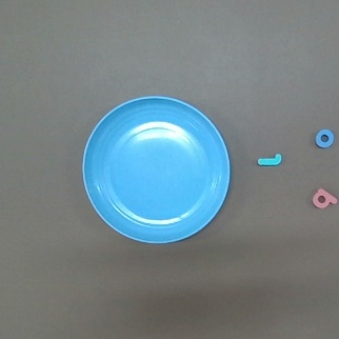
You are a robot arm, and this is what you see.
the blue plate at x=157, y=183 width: 19.8 centimetres
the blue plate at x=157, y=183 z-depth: 57.0 centimetres
